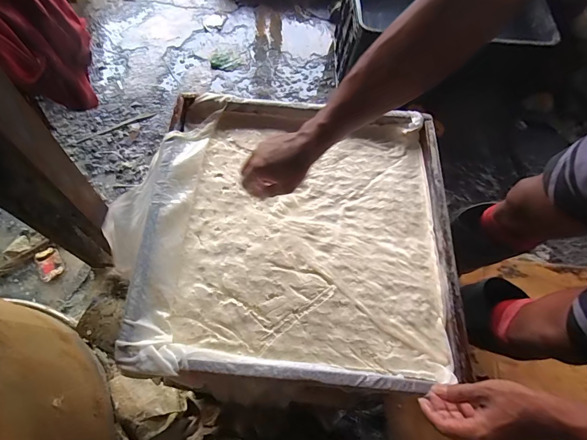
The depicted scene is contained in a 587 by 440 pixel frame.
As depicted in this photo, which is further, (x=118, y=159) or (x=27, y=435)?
(x=118, y=159)

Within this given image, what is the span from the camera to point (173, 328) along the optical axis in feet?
1.724

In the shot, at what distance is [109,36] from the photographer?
1.351 meters

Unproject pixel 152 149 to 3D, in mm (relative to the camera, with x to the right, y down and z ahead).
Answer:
(-498, -248, 1170)

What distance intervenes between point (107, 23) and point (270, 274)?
56.39 inches

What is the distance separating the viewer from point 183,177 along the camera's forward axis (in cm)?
61.8

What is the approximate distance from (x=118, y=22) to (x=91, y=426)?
1.499m

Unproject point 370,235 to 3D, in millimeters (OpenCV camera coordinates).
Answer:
(134, 27, 638)

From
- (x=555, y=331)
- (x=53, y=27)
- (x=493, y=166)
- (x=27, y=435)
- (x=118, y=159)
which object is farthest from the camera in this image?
(x=493, y=166)

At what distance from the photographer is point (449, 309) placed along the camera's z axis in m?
0.578

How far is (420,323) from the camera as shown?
586mm

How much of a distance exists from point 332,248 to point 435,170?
0.253 metres

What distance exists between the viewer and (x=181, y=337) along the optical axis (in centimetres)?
52.1

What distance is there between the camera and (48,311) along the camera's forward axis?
2.966 feet

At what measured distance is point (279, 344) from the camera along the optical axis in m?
0.538

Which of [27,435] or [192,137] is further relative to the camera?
[192,137]

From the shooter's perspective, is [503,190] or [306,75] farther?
[306,75]

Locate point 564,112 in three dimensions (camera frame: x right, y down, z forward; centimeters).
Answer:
(104.0, -41.7, 147.6)

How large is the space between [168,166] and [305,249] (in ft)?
0.942

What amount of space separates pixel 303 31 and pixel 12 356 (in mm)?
1534

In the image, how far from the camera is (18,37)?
1.168ft

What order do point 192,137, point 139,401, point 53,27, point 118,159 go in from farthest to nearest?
point 118,159, point 139,401, point 192,137, point 53,27

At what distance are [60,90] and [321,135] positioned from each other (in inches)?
14.50
